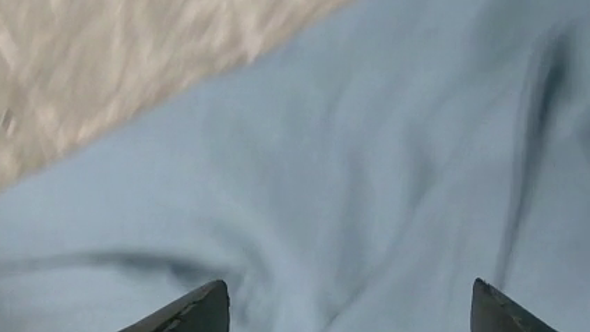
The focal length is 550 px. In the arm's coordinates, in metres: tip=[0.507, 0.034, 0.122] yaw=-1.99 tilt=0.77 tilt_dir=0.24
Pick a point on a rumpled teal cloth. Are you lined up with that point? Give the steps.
Rumpled teal cloth: at (398, 173)
Going straight down, the gripper lands at: (481, 208)
Gap right in the image ≈ -0.040 m
Gap up in the image ≈ 0.011 m
Image right, in the arm's axes = (cos(yaw), sin(yaw)) = (cos(-1.99), sin(-1.99)) = (-0.407, -0.913)
Image up, in the arm's axes = (-sin(yaw), cos(yaw)) = (0.913, -0.407)
Move = gap right * image right + gap up * image up = -0.040 * (-0.407, -0.913) + 0.011 * (0.913, -0.407) = (0.026, 0.032) m
Goal = tip + move = (0.507, 0.034) + (0.026, 0.032) = (0.533, 0.066) m
Length of the move = sqrt(0.026^2 + 0.032^2) = 0.041 m
Lined up (within 0.02 m)? 0.041 >= 0.02, so no
